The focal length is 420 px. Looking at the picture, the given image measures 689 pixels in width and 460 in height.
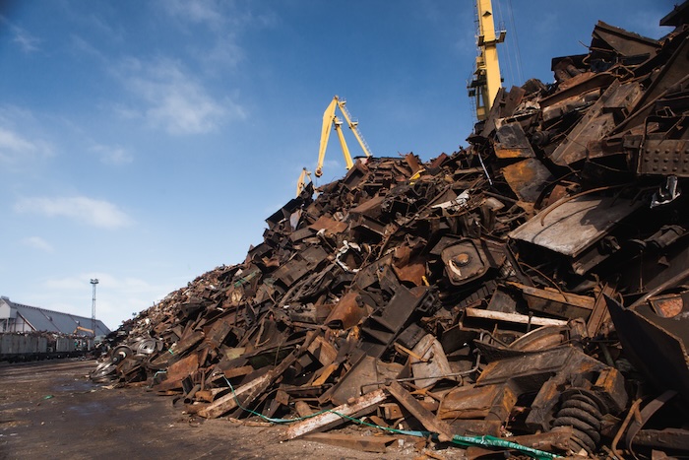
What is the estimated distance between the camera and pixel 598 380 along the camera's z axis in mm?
3205

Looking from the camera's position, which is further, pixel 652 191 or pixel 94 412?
pixel 94 412

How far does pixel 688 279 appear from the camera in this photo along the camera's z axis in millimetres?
3668

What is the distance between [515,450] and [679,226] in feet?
9.69

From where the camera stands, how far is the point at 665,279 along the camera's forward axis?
413 cm

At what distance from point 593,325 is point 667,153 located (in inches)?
74.0

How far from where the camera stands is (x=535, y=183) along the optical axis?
709cm

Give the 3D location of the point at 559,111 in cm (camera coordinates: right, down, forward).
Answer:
(399, -219, 771)

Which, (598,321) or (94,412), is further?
(94,412)

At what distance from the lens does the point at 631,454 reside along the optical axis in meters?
2.83

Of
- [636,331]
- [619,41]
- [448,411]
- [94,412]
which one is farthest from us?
[619,41]

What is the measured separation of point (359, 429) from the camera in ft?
14.4

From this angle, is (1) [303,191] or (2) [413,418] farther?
(1) [303,191]

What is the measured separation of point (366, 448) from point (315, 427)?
0.71 m

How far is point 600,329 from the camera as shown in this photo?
4.29m

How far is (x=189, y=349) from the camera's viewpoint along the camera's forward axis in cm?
971

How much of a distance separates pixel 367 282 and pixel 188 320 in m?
7.00

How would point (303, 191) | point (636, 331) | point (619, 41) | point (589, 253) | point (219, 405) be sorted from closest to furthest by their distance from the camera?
point (636, 331) → point (589, 253) → point (219, 405) → point (619, 41) → point (303, 191)

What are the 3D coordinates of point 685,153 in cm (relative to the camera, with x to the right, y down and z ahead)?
(326, -73, 397)

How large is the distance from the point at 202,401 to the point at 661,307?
6127 millimetres

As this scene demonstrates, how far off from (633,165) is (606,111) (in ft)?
9.17

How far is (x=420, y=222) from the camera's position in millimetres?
7438

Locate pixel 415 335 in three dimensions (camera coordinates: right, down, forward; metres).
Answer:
(0.94, 1.38, 5.46)
